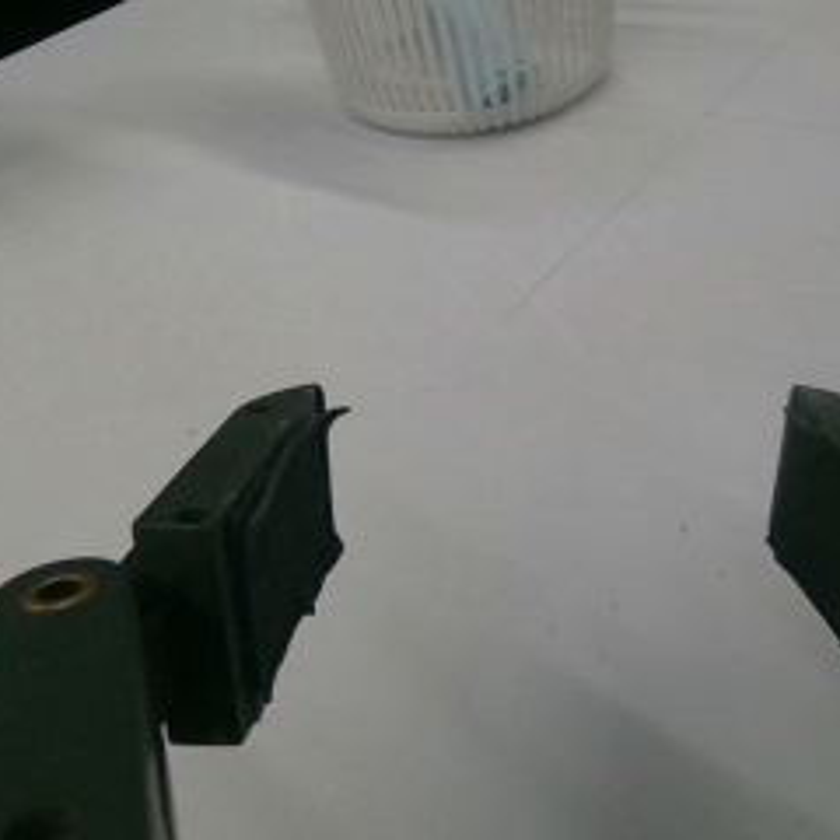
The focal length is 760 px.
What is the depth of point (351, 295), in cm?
23.9
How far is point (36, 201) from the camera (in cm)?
33.6
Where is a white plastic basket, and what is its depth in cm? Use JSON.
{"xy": [446, 64], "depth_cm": 27.7}
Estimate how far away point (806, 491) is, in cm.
9.6
